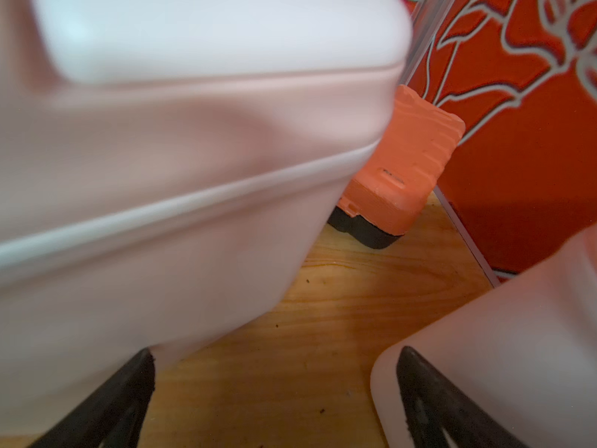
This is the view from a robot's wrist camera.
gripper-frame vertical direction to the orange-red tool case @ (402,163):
Up.
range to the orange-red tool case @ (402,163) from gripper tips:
17.5 cm.
